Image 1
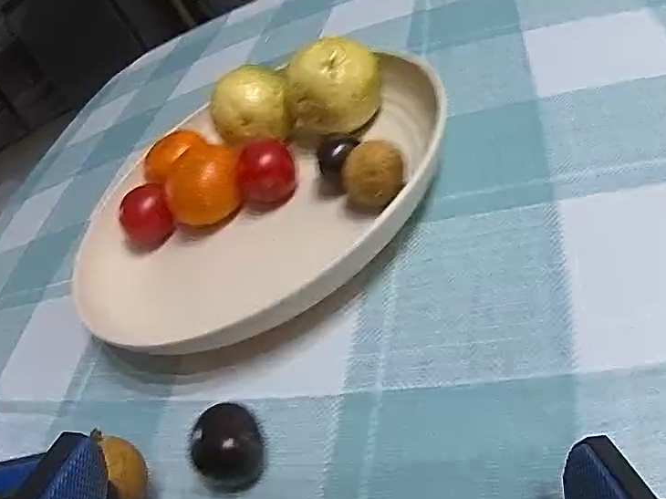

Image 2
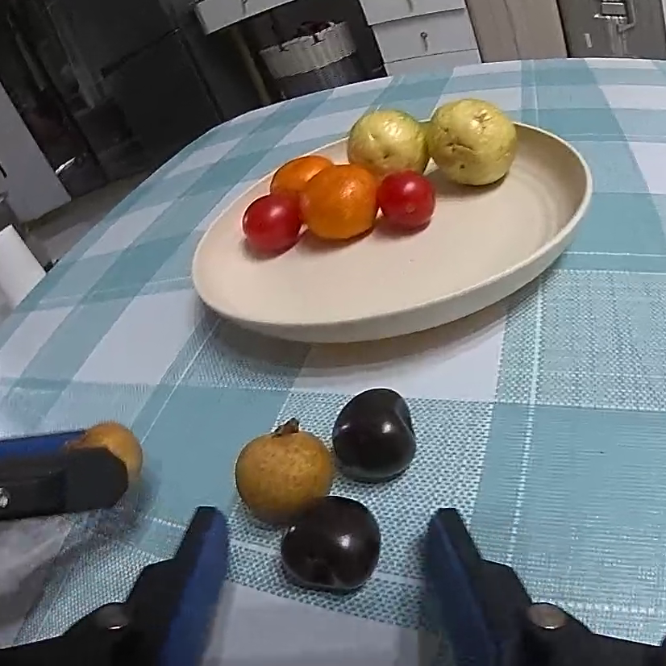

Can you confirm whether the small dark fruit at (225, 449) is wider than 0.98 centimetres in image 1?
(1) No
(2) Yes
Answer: 2
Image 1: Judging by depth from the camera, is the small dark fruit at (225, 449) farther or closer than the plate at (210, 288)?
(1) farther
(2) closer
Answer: 2
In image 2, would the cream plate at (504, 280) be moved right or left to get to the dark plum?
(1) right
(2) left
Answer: 2
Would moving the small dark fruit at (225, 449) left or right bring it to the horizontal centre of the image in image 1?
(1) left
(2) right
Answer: 2
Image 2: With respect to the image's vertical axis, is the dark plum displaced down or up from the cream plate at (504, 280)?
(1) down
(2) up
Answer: 1
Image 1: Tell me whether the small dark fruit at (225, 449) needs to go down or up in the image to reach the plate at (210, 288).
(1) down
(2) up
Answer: 2
